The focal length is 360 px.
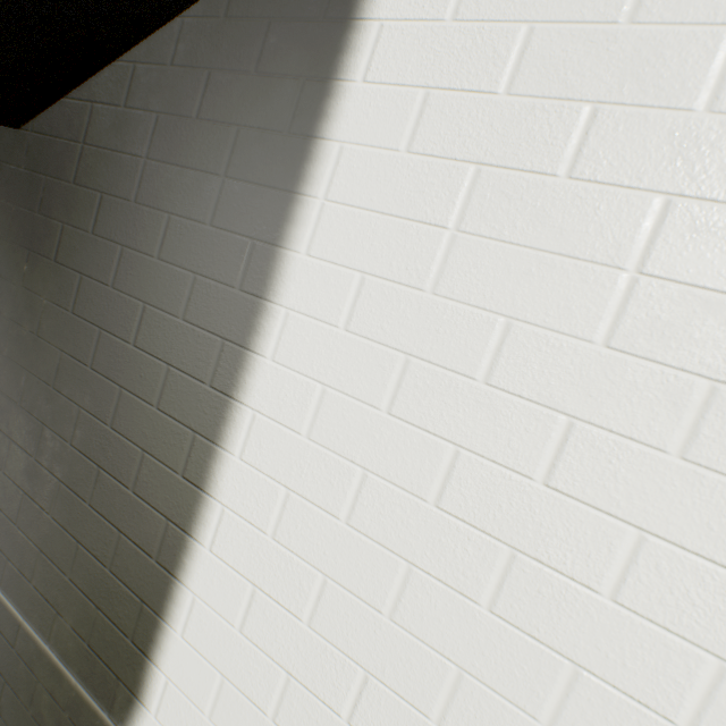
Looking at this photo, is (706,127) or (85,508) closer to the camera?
(706,127)

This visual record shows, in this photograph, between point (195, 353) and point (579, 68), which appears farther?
point (195, 353)

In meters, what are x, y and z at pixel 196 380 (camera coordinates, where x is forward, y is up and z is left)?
(1.23, -0.06, 0.56)

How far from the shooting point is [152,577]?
1290mm

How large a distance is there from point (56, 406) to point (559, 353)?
1884mm

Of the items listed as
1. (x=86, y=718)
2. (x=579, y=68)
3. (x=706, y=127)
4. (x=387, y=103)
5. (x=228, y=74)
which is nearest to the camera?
(x=706, y=127)

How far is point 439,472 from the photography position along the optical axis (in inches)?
36.0

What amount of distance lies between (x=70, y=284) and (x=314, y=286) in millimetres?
1162

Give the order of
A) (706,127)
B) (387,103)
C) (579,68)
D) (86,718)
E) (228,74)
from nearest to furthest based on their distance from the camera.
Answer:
(706,127), (579,68), (387,103), (228,74), (86,718)

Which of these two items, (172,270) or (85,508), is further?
(85,508)

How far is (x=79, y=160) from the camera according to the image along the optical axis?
150 centimetres

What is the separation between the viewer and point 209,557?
1.19m

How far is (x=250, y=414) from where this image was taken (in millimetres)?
1143

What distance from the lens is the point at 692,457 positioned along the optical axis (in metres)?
0.73

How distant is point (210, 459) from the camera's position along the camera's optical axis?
120 cm

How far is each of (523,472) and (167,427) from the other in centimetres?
115

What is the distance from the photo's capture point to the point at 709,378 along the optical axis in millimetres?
718

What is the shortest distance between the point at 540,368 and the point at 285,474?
2.50 ft

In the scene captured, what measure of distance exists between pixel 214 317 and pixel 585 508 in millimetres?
1161

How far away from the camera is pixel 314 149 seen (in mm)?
1072

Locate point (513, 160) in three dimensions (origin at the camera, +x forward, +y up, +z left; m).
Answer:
(0.86, 0.48, -0.36)

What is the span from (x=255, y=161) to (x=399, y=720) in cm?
164

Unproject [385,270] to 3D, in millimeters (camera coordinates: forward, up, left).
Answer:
(981, 250, -60)
